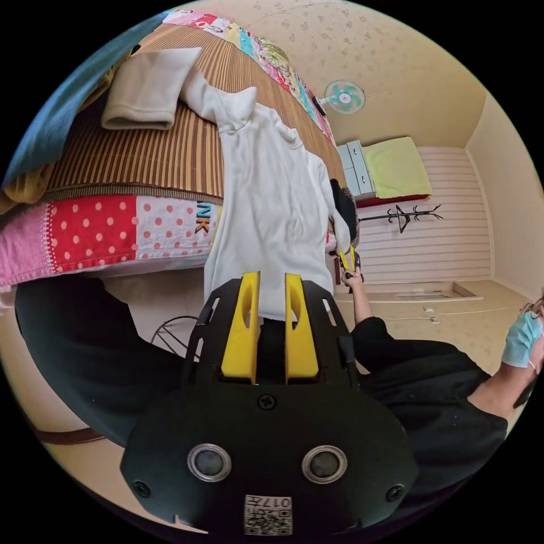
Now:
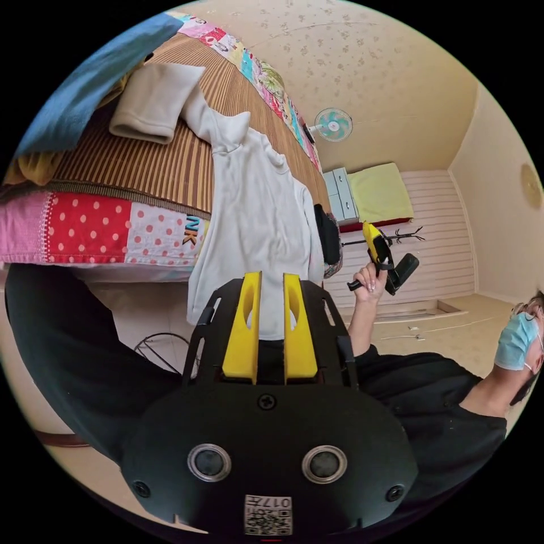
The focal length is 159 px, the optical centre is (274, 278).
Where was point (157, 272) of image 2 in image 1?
[171, 263]
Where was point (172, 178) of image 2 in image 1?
[177, 164]
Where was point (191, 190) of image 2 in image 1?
[200, 174]
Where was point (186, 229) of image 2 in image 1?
[198, 217]
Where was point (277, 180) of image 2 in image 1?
[290, 156]
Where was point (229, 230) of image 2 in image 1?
[244, 213]
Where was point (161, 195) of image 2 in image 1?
[167, 185]
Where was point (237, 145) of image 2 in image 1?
[244, 122]
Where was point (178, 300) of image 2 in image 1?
[195, 284]
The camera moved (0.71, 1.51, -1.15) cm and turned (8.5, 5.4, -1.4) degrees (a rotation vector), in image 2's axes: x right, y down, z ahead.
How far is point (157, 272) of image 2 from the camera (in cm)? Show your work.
In image 1: (171, 263)
Lens distortion: too large to triangulate
Depth ≈ 23.9 cm
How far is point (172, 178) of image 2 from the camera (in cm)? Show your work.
In image 1: (177, 164)
Lens distortion: too large to triangulate
Depth ≈ 19.1 cm
